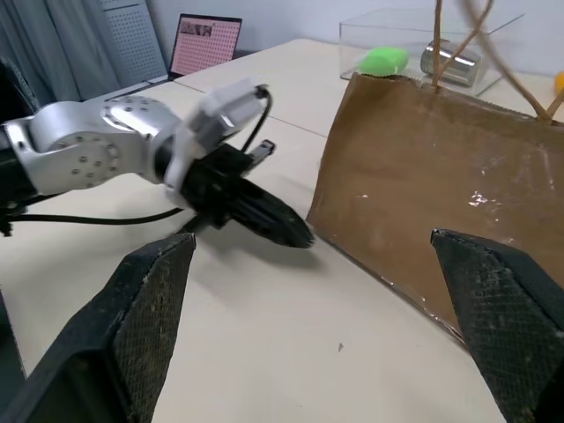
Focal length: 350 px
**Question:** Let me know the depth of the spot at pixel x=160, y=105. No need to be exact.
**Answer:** Around 0.30m

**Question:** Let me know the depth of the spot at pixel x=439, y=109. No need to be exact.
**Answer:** Around 0.23m

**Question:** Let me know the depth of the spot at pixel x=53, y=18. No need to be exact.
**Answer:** Around 1.16m

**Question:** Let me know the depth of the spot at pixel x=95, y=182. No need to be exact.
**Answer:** Around 0.28m

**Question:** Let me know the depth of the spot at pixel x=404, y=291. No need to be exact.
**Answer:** Around 0.25m

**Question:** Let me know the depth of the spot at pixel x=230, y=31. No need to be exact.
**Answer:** Around 0.96m

